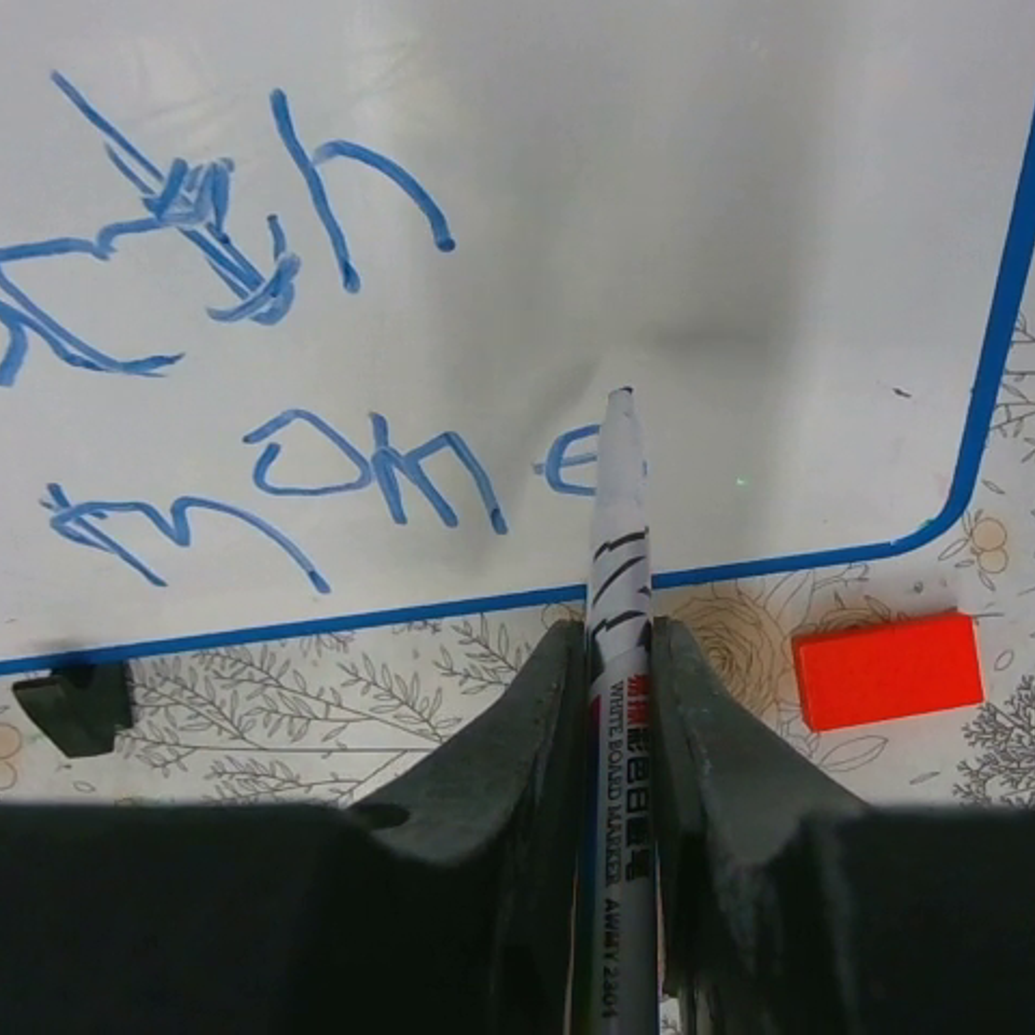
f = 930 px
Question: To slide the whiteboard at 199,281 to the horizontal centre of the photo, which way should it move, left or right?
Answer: right

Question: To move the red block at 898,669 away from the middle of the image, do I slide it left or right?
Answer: right

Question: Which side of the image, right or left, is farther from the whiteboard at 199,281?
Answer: right

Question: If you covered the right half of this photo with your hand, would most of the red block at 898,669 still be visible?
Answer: no

